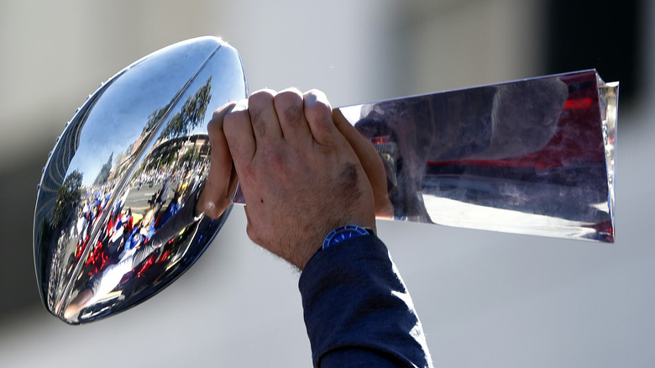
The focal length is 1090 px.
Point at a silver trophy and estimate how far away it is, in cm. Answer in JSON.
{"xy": [416, 142], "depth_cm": 95.1}
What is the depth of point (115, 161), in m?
0.954
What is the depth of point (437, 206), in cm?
97.2
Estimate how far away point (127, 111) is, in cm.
96.9
